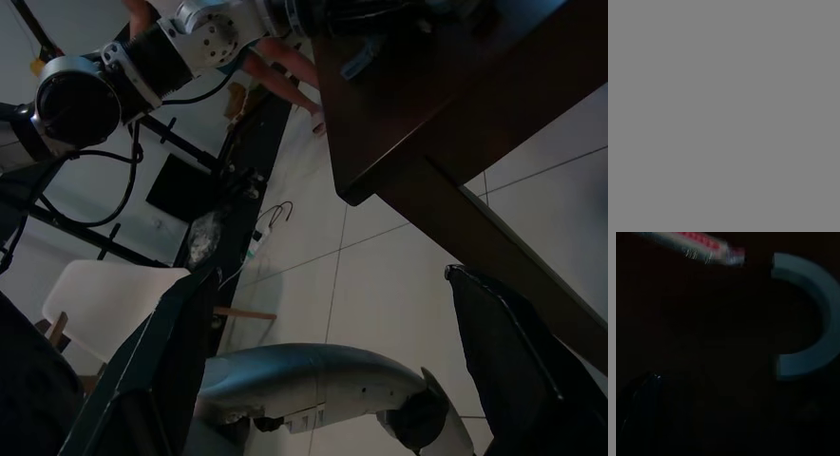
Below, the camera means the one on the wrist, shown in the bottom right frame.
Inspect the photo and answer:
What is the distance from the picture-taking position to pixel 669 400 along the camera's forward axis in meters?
0.098

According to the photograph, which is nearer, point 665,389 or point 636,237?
point 665,389

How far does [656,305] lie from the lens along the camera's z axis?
125 mm

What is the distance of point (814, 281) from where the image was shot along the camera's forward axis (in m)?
0.125

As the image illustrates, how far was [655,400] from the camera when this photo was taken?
0.293ft

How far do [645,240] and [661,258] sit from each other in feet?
0.048

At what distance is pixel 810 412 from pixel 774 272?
0.232 ft

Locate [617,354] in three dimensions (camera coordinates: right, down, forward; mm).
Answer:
(-48, 5, 113)

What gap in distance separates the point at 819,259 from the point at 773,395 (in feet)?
0.263

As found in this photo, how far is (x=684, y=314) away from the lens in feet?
0.405

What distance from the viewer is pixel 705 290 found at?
0.130 m

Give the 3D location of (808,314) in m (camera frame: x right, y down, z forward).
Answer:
(0.037, -0.014, 0.125)

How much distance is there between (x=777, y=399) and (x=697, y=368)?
3.4 cm

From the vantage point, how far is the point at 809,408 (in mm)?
96

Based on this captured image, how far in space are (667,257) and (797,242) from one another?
69mm

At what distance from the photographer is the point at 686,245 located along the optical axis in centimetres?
14.0

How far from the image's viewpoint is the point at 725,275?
0.442 ft

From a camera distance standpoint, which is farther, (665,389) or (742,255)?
(742,255)

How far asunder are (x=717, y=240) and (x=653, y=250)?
0.034 meters

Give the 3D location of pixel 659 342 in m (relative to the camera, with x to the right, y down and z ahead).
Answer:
(-0.030, -0.001, 0.117)
